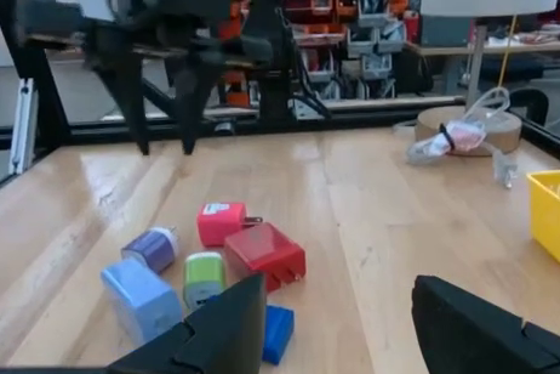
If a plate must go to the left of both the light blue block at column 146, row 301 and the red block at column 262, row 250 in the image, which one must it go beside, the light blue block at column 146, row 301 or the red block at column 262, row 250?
the light blue block

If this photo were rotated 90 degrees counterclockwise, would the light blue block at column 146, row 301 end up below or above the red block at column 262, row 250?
below

